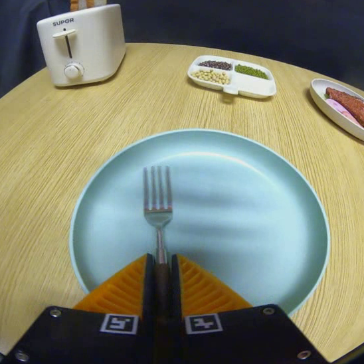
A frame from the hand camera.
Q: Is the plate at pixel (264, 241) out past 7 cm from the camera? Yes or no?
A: Yes.
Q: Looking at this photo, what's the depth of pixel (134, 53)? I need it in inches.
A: Approx. 17 in.
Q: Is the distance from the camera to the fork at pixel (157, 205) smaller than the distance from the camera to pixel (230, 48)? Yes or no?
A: Yes.
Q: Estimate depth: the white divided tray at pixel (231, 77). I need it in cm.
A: Approx. 32 cm.
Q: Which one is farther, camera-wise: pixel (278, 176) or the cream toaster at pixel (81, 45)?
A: The cream toaster at pixel (81, 45).
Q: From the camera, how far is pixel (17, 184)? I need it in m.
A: Approx. 0.18 m.
